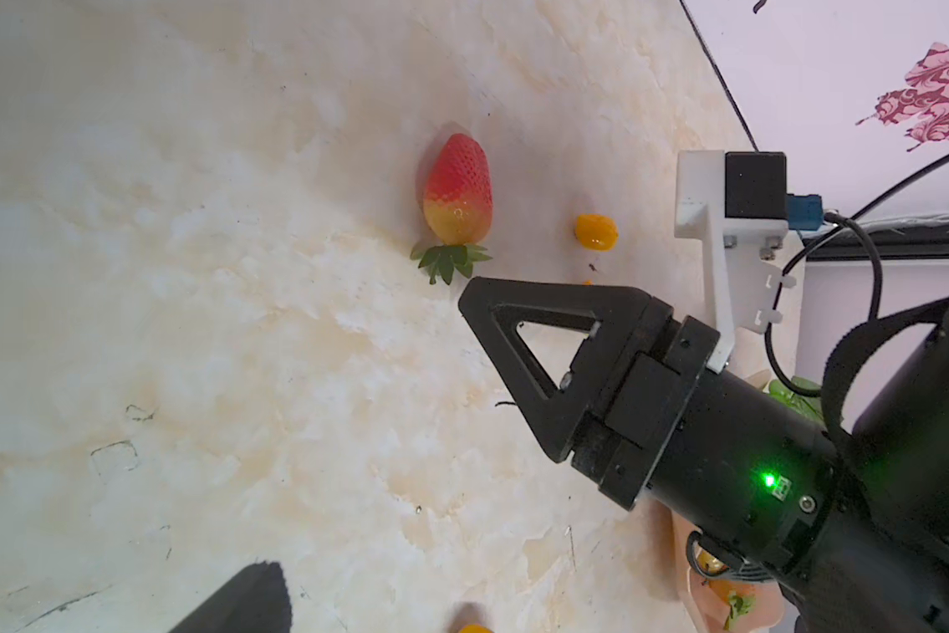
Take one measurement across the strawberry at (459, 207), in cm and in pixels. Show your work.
True size ~ 7.2 cm
Opposite edges: (446, 282), (472, 139)
Apparent size = sqrt((472 - 446)**2 + (282 - 139)**2) = 145 px
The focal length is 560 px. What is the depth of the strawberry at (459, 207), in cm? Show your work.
Distance from the camera = focal length * true size / apparent size = 560 * 7.2 / 145 = 27.8 cm
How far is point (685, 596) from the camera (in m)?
0.467
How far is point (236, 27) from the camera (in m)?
0.224
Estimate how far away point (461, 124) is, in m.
0.321
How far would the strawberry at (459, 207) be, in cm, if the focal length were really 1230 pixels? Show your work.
Distance from the camera = focal length * true size / apparent size = 1230 * 7.2 / 145 = 61.1 cm
